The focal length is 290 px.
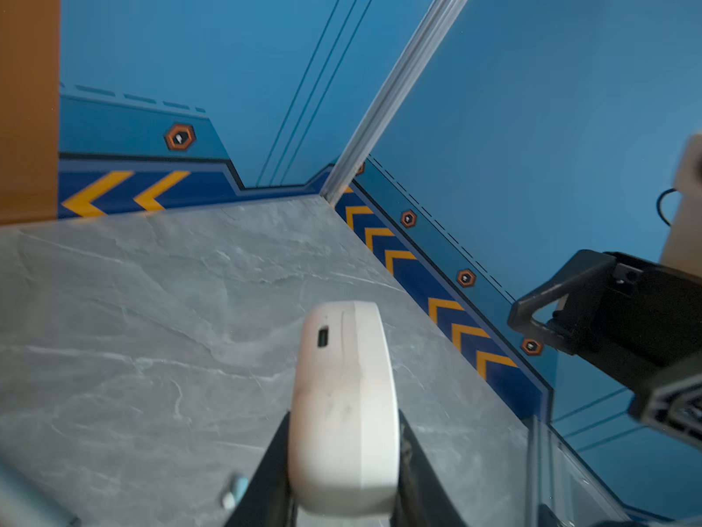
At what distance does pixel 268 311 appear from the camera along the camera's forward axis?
45.5cm

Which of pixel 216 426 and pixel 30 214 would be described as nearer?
pixel 216 426

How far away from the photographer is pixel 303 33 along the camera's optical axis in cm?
44.7

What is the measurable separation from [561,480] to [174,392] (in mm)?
730

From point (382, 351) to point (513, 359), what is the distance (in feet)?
2.477

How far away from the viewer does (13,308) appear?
0.280m

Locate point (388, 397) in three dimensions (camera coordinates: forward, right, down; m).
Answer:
(0.073, 0.009, 0.030)

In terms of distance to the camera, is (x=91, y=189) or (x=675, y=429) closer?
(x=675, y=429)

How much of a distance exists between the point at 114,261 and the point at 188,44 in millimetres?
266

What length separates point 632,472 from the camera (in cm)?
64.0

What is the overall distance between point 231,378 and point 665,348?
38.3 centimetres

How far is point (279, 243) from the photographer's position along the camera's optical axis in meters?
0.576

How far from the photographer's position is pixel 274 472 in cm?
6.8

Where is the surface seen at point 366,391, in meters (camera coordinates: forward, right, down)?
(0.072, 0.004, 0.029)

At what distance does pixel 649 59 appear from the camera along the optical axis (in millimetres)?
499

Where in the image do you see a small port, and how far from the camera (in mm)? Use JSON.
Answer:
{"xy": [322, 336], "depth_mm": 86}

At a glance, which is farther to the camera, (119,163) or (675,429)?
(119,163)

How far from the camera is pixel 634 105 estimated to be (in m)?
0.520
